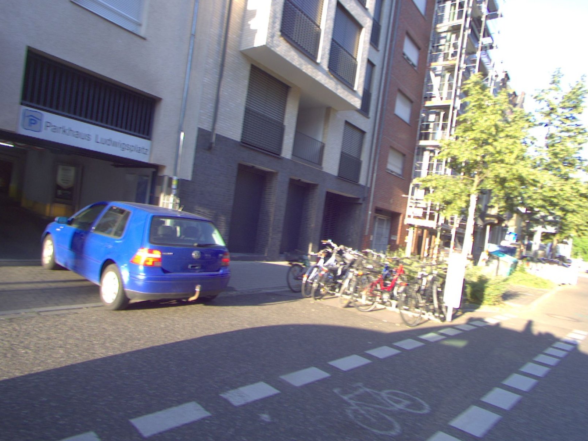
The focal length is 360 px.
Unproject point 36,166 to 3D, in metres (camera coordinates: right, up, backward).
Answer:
(-9.79, 1.97, -14.58)

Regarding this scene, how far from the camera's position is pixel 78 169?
12.7 m

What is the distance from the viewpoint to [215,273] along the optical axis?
5526mm

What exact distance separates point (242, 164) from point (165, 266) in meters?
6.79

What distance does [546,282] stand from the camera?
1744 centimetres

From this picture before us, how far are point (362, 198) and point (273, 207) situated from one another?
5.54m

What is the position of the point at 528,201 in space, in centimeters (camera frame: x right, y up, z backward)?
(1169, 94, -1733)

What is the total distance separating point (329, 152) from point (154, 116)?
684 centimetres

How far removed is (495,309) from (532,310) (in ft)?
5.73

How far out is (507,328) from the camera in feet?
22.7

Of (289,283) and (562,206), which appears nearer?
(289,283)

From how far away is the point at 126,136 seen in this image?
333 inches

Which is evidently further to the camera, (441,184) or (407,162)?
(407,162)

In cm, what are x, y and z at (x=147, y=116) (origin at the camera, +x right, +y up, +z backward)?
(-395, 271, -1020)

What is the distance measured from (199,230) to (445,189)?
8.47 m

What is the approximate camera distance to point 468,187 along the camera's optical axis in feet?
36.4

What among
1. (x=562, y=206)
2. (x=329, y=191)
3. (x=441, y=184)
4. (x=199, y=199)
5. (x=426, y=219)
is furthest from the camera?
(x=426, y=219)

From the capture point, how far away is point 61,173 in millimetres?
13007

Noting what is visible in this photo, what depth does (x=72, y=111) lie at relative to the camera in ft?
30.2

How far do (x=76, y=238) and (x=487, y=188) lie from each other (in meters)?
10.9

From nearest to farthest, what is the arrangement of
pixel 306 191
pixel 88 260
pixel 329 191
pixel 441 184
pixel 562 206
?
pixel 88 260, pixel 441 184, pixel 306 191, pixel 329 191, pixel 562 206

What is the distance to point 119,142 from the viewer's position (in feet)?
27.5
